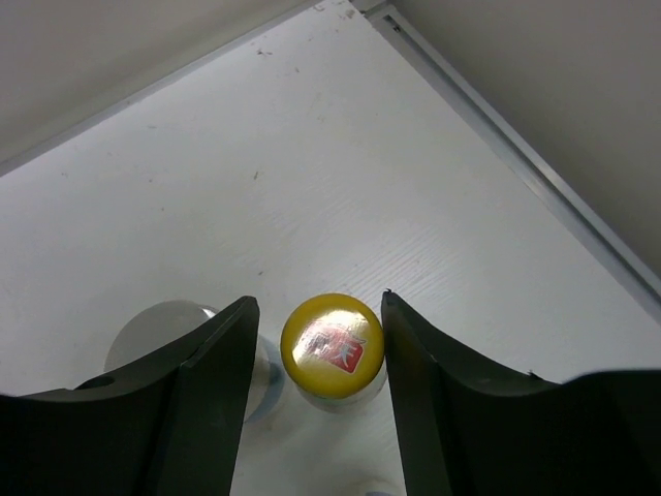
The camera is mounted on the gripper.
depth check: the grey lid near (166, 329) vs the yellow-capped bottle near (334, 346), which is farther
The grey lid.
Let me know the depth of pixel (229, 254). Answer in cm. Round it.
~34 centimeters.
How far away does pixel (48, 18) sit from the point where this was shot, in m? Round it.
~0.32 meters.
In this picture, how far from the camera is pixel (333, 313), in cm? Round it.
~13 centimeters.
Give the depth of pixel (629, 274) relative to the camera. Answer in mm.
~325 millimeters.
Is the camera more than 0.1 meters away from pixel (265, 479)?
Yes.
